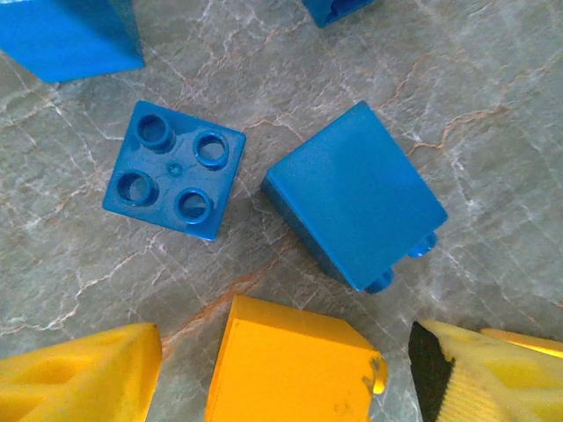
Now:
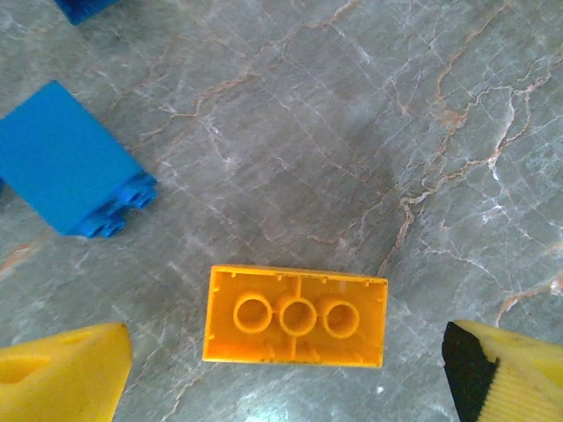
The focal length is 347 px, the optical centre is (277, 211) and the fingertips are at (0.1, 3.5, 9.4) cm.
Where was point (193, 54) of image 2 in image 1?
[444, 75]
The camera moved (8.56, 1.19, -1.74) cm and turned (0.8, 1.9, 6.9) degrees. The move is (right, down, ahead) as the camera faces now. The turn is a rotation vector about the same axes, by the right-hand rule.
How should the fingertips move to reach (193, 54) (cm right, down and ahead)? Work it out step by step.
Match in image 1: (444, 75)
Lens distortion: small
Corrected for the turn = (444, 75) rotated by (-0.8, -1.9, -6.9) degrees = (412, 64)
Parallax in x = 412 - 193 = 219 px
Pixels from centre = 412 - 277 = 135 px
Depth = (focal length · move right - pixels from centre · move ahead) / parallax = (347 · 8.56 - 135 · (-1.74)) / 219 = (2970.32 - (-234.9)) / 219 = 3205.22 / 219 = 14.6 cm
Right of the camera = (x - centre x) · depth / focal length = (193 - 277) · 14.6 / 347 = -3.5 cm
Down from the camera = (y - centre y) · depth / focal length = (54 - 211) · 14.6 / 347 = -6.6 cm
From the fingertips = (right, down, depth) - fingertips = (-3.5, -6.6, 14.6) - (0.1, 3.5, 9.4) = (-3.6, -10.1, 5.2) cm
Would the fingertips close on that exact spot? no
